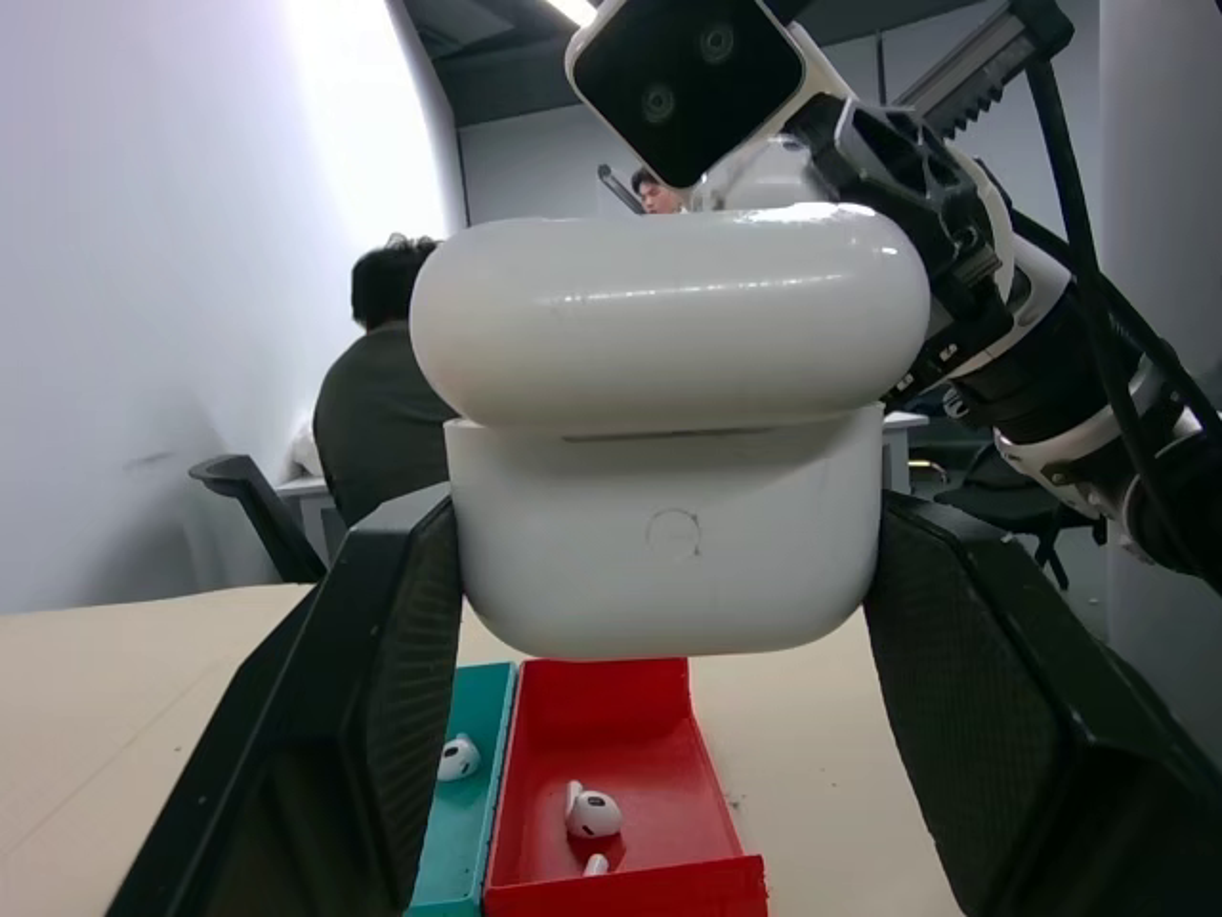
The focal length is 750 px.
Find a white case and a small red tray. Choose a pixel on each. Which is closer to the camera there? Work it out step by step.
White case: pixel (665, 459), depth ≈ 8.5 cm
Small red tray: pixel (659, 765), depth ≈ 33.0 cm
Compare the depths: 8.5 < 33.0
Answer: white case
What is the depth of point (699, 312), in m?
0.072
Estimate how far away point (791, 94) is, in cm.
16.9
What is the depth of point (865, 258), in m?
0.074
